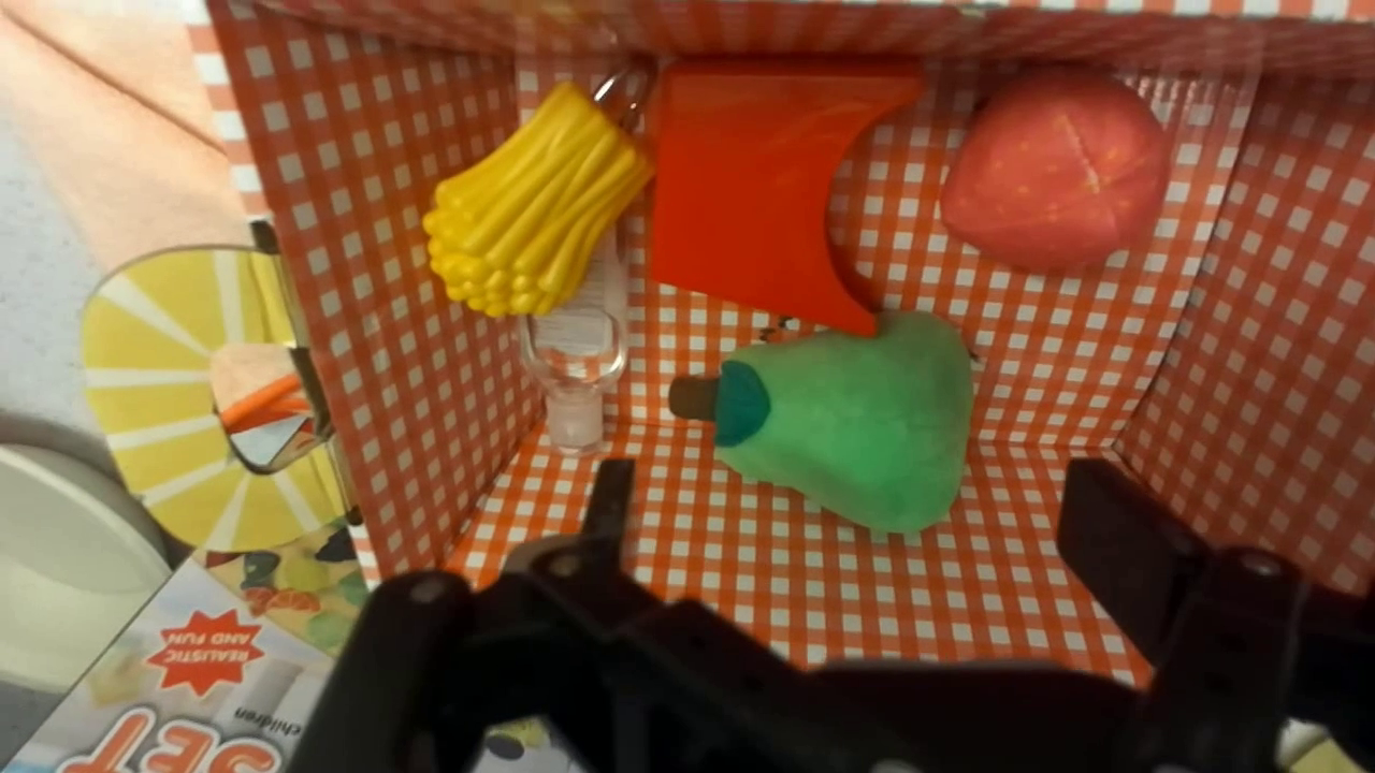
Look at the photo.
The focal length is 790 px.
Suppose the green plushy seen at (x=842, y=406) and the red round toy swapped positions. From the camera's view, which side of the red round toy would the green plushy sit on, left or right?
a) right
b) left
a)
If this photo were flipped top-to-bottom, which side of the red round toy would the green plushy be on: right or left?
a) left
b) right
a)
After rotating the image 180 degrees, would the green plushy be shown lower than the red round toy?
a) no
b) yes
a)
